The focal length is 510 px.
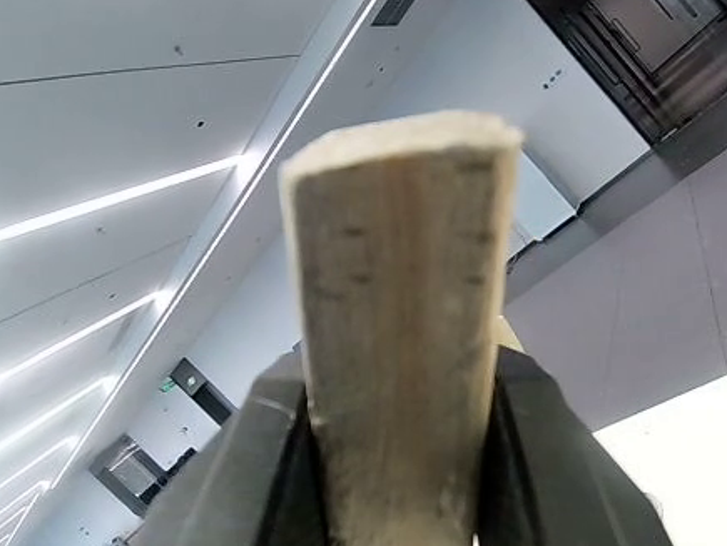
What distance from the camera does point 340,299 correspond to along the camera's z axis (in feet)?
0.200

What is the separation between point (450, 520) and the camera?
2.81 inches

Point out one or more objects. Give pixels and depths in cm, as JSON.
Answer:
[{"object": "wooden leg", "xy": [395, 306], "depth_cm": 6.1}]

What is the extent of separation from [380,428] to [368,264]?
2.3 centimetres

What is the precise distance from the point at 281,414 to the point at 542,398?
36 millimetres

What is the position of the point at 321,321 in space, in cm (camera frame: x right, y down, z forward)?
(-0.5, 0.6, 6.2)

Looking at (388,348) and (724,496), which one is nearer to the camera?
(388,348)

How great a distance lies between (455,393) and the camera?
0.207 ft

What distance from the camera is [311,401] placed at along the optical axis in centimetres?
6.7

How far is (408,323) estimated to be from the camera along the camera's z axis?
0.061 m

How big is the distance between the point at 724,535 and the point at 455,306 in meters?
0.345

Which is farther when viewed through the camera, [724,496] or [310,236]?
[724,496]

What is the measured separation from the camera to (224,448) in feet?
0.211

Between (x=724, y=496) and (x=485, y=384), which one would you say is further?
(x=724, y=496)

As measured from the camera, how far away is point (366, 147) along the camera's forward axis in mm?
59

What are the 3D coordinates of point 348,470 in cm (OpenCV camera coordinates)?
(-0.2, 2.8, 6.9)

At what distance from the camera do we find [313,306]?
6.2 centimetres

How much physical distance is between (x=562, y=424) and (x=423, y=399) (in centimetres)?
1.9
